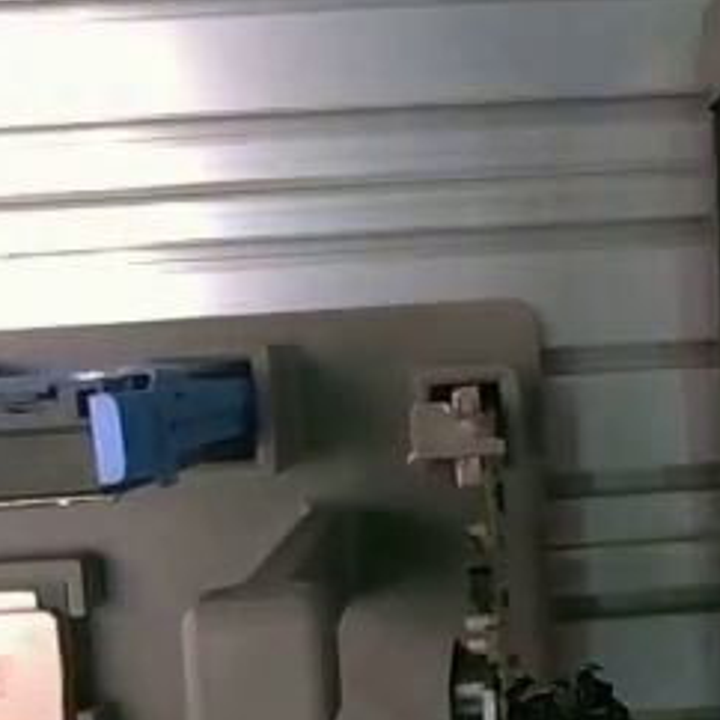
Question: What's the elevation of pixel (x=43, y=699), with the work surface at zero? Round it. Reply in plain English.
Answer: It's 1 inch up.

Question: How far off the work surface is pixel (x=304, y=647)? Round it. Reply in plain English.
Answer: It's 6 inches up.

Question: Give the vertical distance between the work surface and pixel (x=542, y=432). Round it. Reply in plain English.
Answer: It's 0 inches up.

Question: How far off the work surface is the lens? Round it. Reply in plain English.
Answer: It's 15 inches up.

